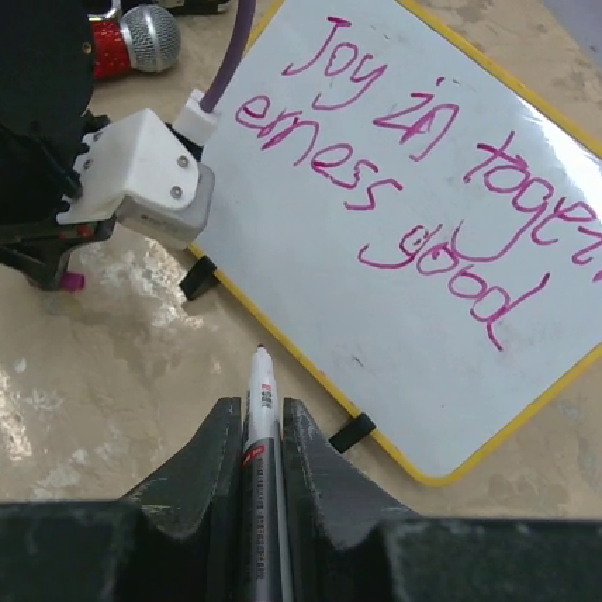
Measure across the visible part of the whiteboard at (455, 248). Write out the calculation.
Physical span ≈ 29.1 cm
Opposite edges: (256, 41), (575, 372)
Span in the image = √((575 - 256)² + (372 - 41)²) = 460 px
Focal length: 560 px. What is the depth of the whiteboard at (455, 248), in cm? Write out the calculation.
Depth = focal length × physical span / span in the image = 560 × 29.1 / 460 = 35.4 cm
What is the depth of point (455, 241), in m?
0.332
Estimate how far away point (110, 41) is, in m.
0.440
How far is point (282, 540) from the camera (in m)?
0.099
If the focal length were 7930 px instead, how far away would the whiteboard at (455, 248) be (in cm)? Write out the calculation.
Depth = focal length × physical span / span in the image = 7930 × 29.1 / 460 = 501.7 cm
